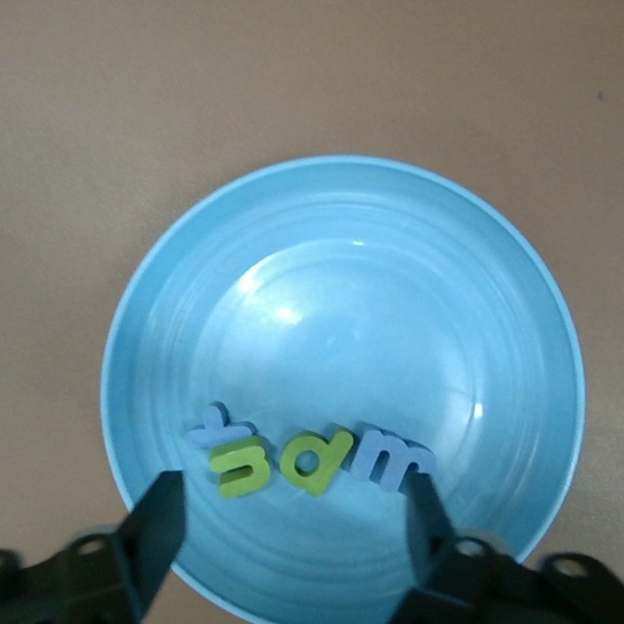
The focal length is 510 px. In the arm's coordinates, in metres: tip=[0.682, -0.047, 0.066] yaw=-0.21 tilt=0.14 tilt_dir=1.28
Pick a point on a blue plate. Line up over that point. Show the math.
Blue plate: pixel (352, 293)
Spot straight below the gripper: (301, 468)
Error right in the image: about 0.025 m
Error up in the image: about 0.077 m
Image right, in the arm's axes = (cos(yaw), sin(yaw)) = (cos(-0.21), sin(-0.21)) = (0.978, -0.208)
Image up, in the arm's axes = (-sin(yaw), cos(yaw)) = (0.208, 0.978)
Move = error right * image right + error up * image up = 0.025 * (0.978, -0.208) + 0.077 * (0.208, 0.978) = (0.040, 0.070) m
New position = tip + move = (0.682, -0.047) + (0.040, 0.070) = (0.722, 0.023) m
Length of the move = sqrt(0.040^2 + 0.070^2) = 0.081 m
Lined up to begin with (within 0.02 m)? 0.081 >= 0.02, so no
